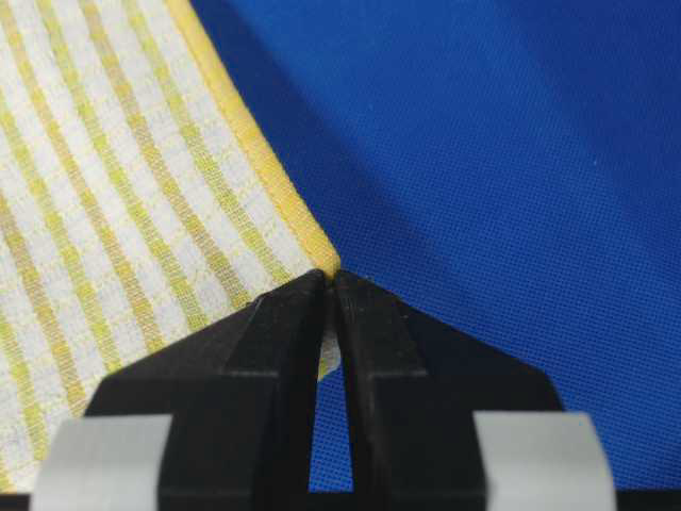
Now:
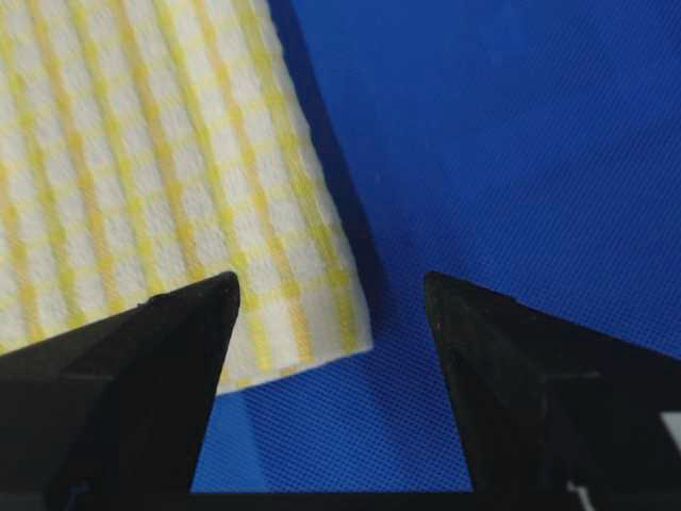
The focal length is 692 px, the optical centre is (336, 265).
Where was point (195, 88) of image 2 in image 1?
out of view
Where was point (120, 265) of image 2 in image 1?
out of view
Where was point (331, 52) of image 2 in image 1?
out of view
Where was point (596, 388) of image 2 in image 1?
on the gripper
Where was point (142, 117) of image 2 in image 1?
out of view
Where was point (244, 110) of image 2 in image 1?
out of view
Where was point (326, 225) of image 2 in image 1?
out of view
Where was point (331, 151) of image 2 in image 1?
out of view
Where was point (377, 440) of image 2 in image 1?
out of view
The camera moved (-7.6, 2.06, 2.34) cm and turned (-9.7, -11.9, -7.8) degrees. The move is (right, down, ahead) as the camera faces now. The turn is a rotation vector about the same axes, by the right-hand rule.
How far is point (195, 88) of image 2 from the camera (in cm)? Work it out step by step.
Same point in image 1: out of view, so can't triangulate
Depth ≈ 20.6 cm
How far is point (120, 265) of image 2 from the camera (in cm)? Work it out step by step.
Same point in image 1: out of view, so can't triangulate
Depth ≈ 20.2 cm
